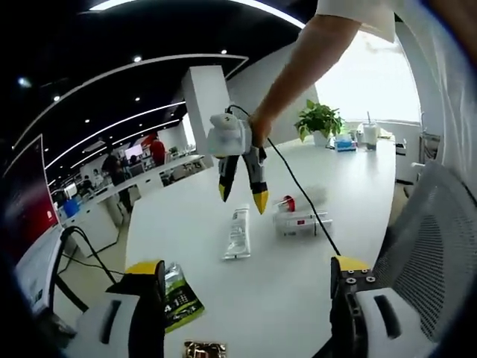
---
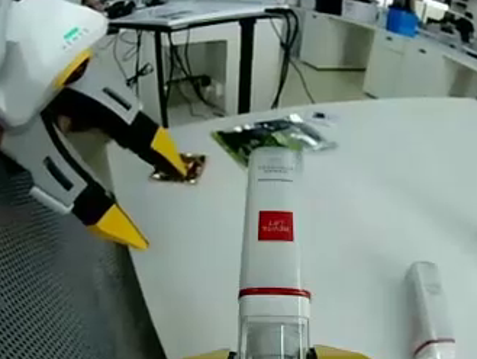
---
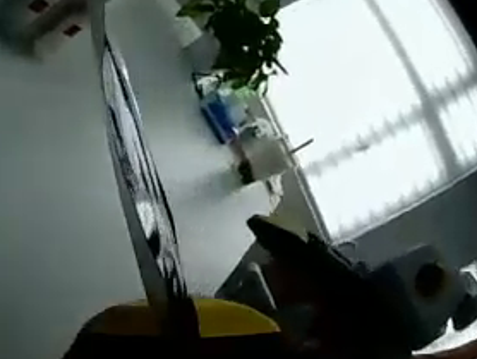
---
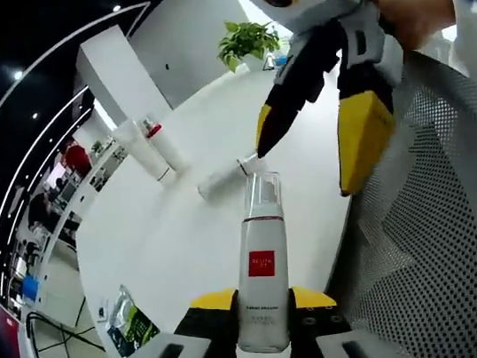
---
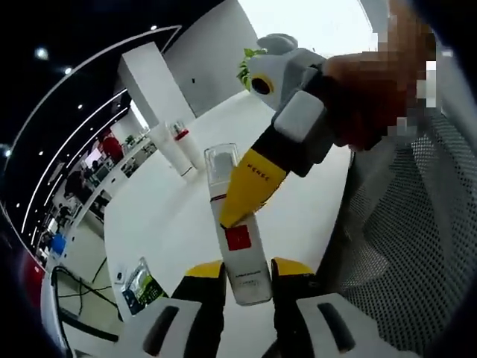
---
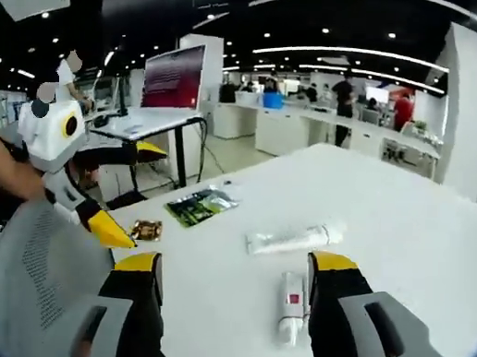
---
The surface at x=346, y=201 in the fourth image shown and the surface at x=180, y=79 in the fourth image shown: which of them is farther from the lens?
Between the surface at x=346, y=201 in the fourth image shown and the surface at x=180, y=79 in the fourth image shown, the object deeper in the scene is the surface at x=180, y=79 in the fourth image shown.

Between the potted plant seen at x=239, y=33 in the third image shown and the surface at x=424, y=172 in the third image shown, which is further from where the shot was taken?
Of the surface at x=424, y=172 in the third image shown and the potted plant seen at x=239, y=33 in the third image shown, the more distant from the viewpoint is the surface at x=424, y=172 in the third image shown.

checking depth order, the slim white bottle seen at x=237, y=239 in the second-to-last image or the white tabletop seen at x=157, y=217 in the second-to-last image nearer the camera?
Of the slim white bottle seen at x=237, y=239 in the second-to-last image and the white tabletop seen at x=157, y=217 in the second-to-last image, the shallower in depth is the slim white bottle.

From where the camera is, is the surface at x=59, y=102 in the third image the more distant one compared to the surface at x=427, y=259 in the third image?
Yes

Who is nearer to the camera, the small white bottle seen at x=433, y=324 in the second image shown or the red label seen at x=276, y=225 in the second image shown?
Of the red label seen at x=276, y=225 in the second image shown and the small white bottle seen at x=433, y=324 in the second image shown, the one nearer the lens is the red label.

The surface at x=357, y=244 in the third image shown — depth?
The z-distance from the camera to the surface at x=357, y=244 in the third image shown is 2573 mm.

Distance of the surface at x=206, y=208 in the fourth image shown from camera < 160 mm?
No

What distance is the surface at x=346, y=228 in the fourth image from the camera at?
Along the camera's viewing axis, the surface at x=346, y=228 in the fourth image is 181 mm out.

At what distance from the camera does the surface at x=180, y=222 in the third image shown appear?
Looking through the camera, the surface at x=180, y=222 in the third image shown is about 522 mm away.

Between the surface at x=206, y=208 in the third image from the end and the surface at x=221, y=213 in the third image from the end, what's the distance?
Taking depth into account, the surface at x=206, y=208 in the third image from the end and the surface at x=221, y=213 in the third image from the end are 38 mm apart.

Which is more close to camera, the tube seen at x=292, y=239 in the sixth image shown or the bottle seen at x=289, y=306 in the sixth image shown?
Between the tube seen at x=292, y=239 in the sixth image shown and the bottle seen at x=289, y=306 in the sixth image shown, the one closer to the camera is the bottle.

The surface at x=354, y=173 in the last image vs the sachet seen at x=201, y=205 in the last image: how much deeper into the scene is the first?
The offset in depth of the surface at x=354, y=173 in the last image relative to the sachet seen at x=201, y=205 in the last image is 234 mm.

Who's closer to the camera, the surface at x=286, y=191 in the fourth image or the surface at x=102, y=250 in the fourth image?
Comparing the surface at x=286, y=191 in the fourth image and the surface at x=102, y=250 in the fourth image, the smaller distance from the camera belongs to the surface at x=286, y=191 in the fourth image.

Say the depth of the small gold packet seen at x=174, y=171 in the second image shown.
By my estimate, the small gold packet seen at x=174, y=171 in the second image shown is 245 mm from the camera.

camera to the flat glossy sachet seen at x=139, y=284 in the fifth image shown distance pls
The depth of the flat glossy sachet seen at x=139, y=284 in the fifth image shown is 227 mm.

